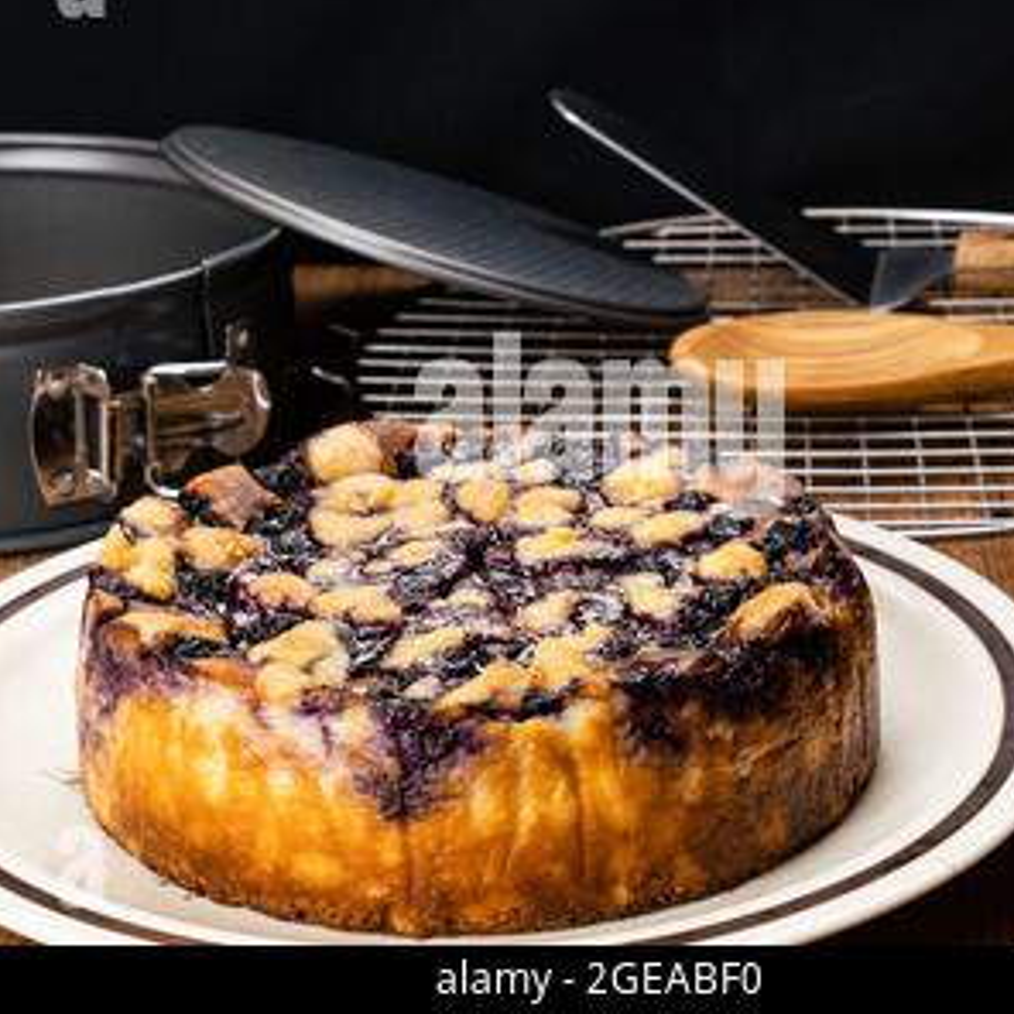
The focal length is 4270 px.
1. I'd like the distance from the camera to the white ceramic plate. Report lengths in cm.
101.3 centimeters
2. Under 50 centimeters from the camera, the spot at (995, 813)? (yes/no)
no
3. Based on this photo, what's the distance between the metal springform clasp @ (142, 423) and the spot at (193, 214)? Report lengths in cm.
14.3 centimeters
4. The spot at (193, 214) vs the spot at (159, 765), which is nearer the lens?
the spot at (159, 765)
5. Which has the lower depth value, the spot at (635, 29) or the metal springform clasp?
the metal springform clasp
